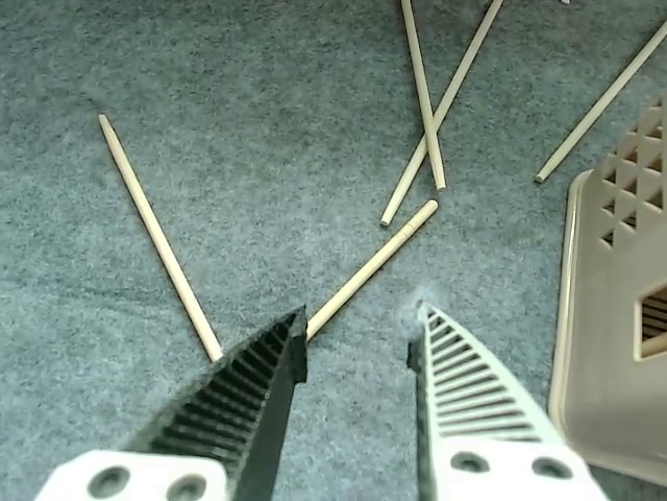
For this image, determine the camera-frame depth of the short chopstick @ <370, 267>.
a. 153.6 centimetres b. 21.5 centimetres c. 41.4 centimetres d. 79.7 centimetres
b.
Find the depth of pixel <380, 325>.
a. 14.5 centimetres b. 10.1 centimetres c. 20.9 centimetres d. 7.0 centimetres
c.
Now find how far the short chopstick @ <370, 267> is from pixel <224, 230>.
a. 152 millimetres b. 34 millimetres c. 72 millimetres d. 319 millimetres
c.
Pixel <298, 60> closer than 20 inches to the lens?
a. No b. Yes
b.
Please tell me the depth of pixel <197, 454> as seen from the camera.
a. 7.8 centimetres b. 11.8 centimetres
a.
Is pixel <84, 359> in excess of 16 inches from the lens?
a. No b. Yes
a.
